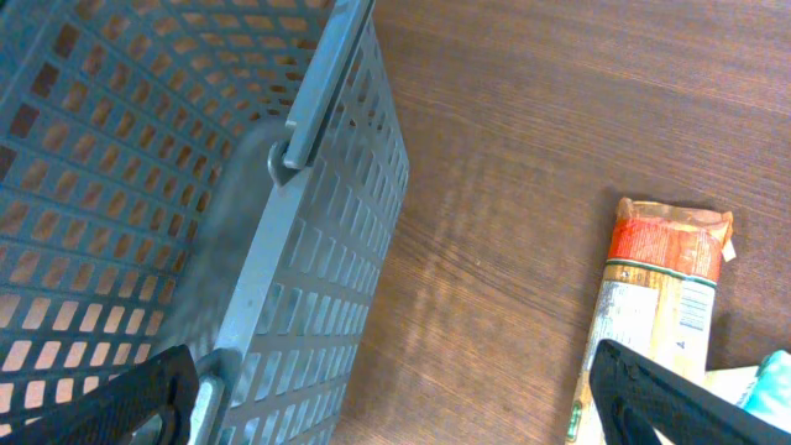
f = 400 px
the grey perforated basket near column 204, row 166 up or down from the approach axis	down
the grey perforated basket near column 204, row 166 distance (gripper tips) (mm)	429
